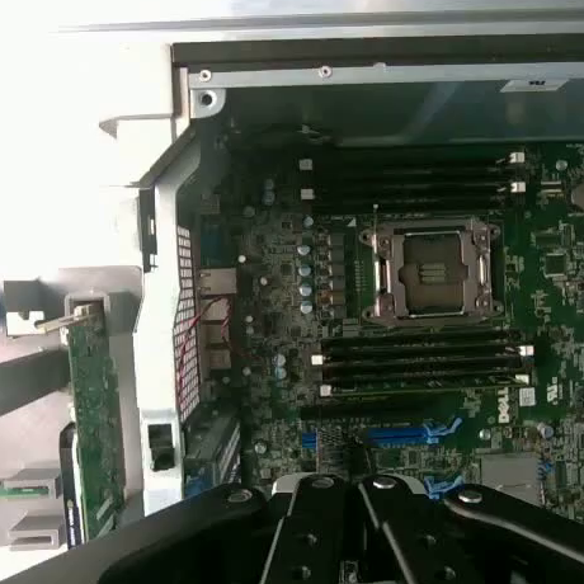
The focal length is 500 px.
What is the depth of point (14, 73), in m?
0.367
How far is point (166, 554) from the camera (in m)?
0.084
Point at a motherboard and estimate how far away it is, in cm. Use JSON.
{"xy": [411, 305], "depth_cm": 35.9}
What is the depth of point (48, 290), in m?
0.369
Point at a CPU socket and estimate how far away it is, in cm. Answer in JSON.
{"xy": [431, 263], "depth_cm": 35.9}
